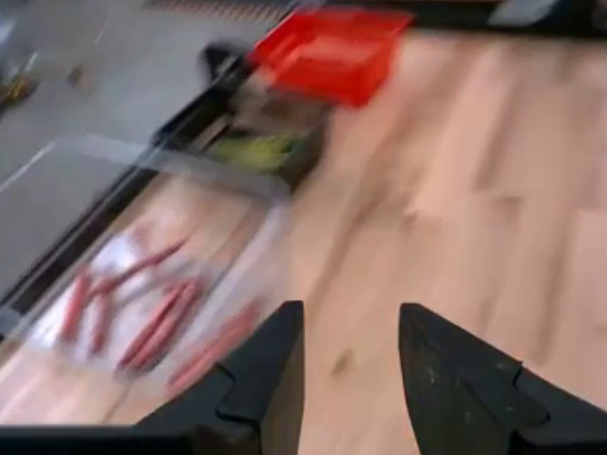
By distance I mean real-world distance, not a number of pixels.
need distance pixel (x=78, y=384) to pixel (x=203, y=119) Answer: Around 29.9 centimetres.
need distance pixel (x=217, y=107) to pixel (x=389, y=175) Answer: Around 21.0 centimetres.
need distance pixel (x=120, y=16) to pixel (x=186, y=356) Answer: Around 336.0 centimetres.
Pixel (x=389, y=175) — depth? Answer: Around 47.8 centimetres.
What distance separates pixel (x=78, y=384) from the camera? Answer: Around 37.4 centimetres.
Pixel (x=48, y=42) is how far from the camera? Answer: Around 310.4 centimetres.
What's the z-distance of pixel (x=120, y=16) from the camera? Answer: Around 321.0 centimetres.
Tell me how far into the scene pixel (x=203, y=119) sits, measured from the camera. Answer: Around 54.9 centimetres.
